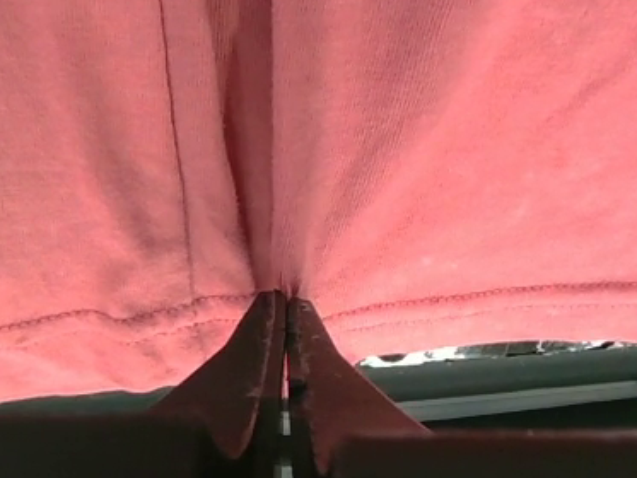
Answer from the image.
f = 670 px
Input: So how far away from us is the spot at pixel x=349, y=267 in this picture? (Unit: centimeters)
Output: 15.7 centimeters.
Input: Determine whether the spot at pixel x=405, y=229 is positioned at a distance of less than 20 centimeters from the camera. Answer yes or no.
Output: Yes.
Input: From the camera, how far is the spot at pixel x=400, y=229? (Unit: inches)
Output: 6.0 inches.
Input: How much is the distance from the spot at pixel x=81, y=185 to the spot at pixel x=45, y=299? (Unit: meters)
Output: 0.035 meters.
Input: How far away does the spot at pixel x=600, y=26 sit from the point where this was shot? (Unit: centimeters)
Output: 13.4 centimeters.
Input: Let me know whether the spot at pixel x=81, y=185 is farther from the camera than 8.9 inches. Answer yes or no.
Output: No.
